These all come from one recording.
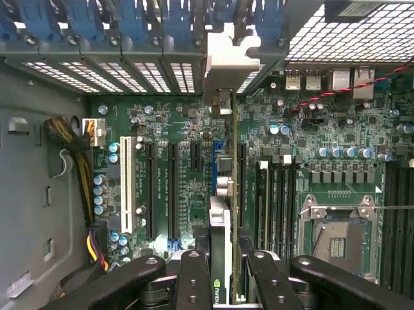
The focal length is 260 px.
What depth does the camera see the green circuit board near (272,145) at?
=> It's about 9.4 in away.
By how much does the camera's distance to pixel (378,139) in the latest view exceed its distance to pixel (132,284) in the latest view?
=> 6.1 in farther.
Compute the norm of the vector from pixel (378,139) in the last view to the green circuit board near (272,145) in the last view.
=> Looks like 4.1 in.
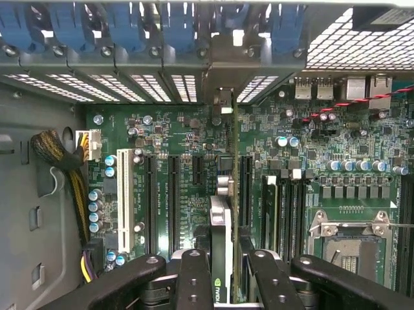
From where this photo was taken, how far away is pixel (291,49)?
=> 4.1 in from the camera.
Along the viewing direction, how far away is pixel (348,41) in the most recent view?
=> That's 5.3 in.
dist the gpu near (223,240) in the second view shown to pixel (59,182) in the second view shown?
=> 4.8 in
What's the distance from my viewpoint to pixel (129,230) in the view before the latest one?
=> 9.0 in or so.
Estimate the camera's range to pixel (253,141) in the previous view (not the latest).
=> 9.4 in or so.
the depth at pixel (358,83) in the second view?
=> That's 7.6 in.
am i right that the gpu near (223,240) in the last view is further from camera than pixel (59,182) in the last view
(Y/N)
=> N
